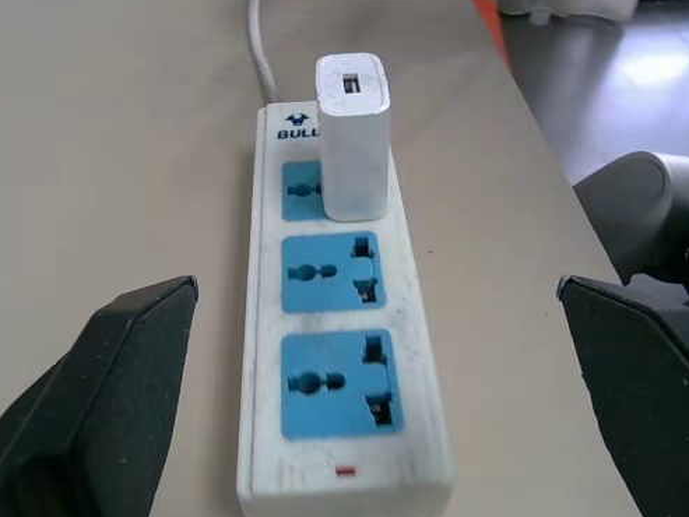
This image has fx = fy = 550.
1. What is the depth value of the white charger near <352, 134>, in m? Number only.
0.172
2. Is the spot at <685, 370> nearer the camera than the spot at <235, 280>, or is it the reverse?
spot at <685, 370>
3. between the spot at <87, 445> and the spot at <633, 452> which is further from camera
spot at <633, 452>
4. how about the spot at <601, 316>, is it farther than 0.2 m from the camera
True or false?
False
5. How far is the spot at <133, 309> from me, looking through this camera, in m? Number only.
0.079
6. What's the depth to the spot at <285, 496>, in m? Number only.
0.138
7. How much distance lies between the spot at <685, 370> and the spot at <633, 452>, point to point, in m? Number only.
0.018
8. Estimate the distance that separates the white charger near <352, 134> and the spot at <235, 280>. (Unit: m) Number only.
0.082
